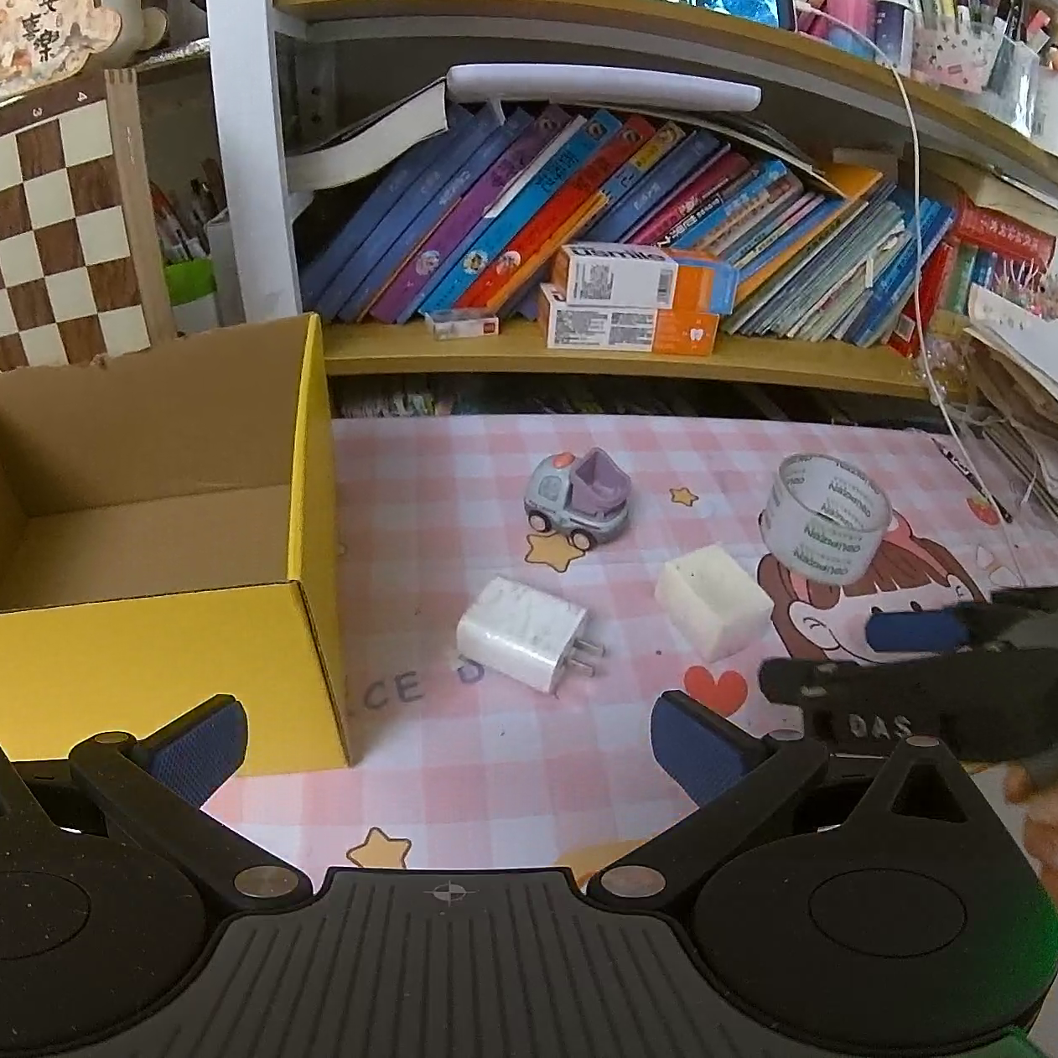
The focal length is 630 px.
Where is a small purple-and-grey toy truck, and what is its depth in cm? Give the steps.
Location: (574, 495)
Edge pixels: (532, 474), (628, 515)
Apparent size = √((628 - 532)² + (515 - 474)²) = 104 px
Actual size ≈ 6.1 cm
Depth = focal length × actual size / apparent size = 630 × 6.1 / 104 = 37.0 cm
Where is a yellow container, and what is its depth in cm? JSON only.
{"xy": [95, 548], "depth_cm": 36.1}
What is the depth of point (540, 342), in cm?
49.0
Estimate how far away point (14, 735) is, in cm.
21.4
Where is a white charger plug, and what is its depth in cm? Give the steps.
Location: (518, 632)
Edge pixels: (513, 678), (549, 594)
Apparent size = √((549 - 513)² + (678 - 594)²) = 91 px
Actual size ≈ 4.4 cm
Depth = focal length × actual size / apparent size = 630 × 4.4 / 91 = 30.5 cm
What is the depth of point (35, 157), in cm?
23.8
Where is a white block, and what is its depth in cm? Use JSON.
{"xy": [709, 598], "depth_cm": 29.6}
